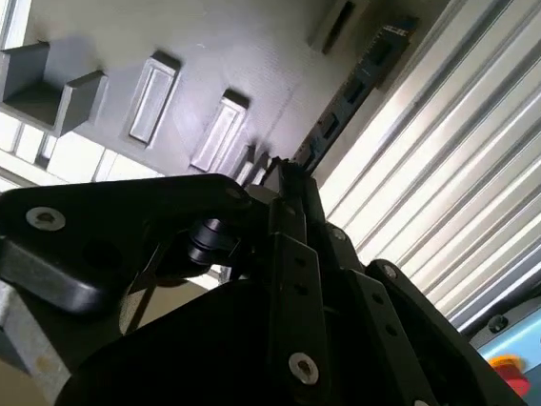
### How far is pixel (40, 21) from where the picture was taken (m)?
The depth is 0.219 m.

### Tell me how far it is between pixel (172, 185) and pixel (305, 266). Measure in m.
They're about 0.040 m apart.

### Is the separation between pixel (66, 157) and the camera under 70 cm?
Yes

